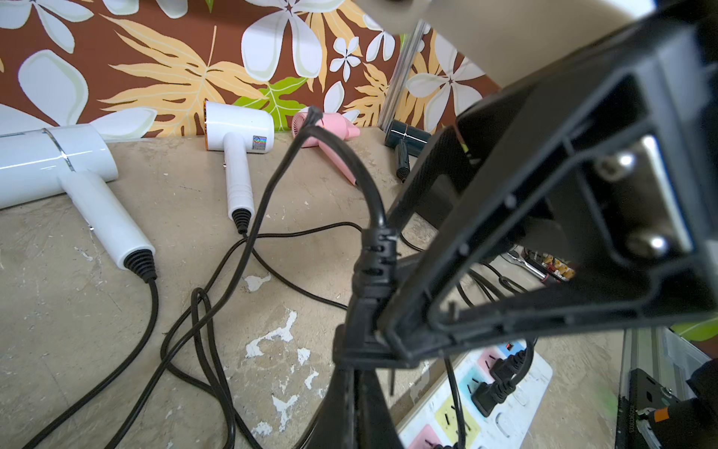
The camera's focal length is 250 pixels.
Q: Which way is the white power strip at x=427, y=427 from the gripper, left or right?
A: Right
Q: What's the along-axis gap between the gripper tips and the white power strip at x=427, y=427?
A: 6 centimetres
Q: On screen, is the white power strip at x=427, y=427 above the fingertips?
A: No
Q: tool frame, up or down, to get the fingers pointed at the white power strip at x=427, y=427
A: Down
